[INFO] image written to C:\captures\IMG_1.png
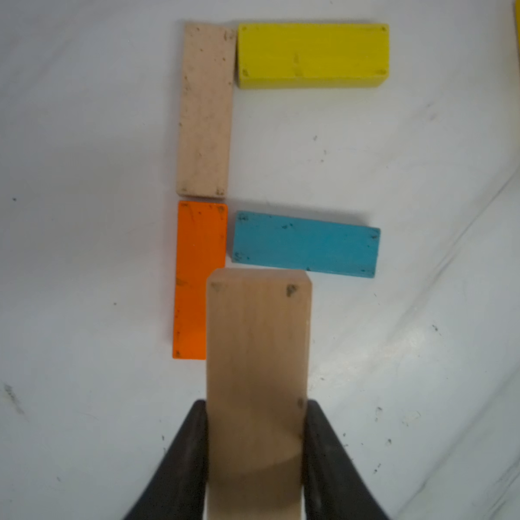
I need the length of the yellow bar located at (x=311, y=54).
3.5 inches
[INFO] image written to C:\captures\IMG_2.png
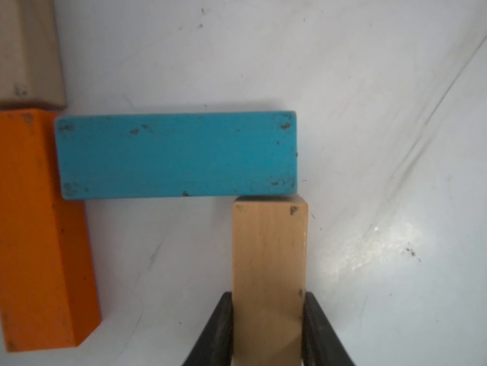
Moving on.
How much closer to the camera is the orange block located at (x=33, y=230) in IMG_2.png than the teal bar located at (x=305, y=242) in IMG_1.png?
3.6 inches
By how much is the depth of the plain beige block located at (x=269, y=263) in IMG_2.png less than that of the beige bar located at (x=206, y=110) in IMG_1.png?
3.4 inches
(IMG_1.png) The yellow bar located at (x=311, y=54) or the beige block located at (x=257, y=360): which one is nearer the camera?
the beige block
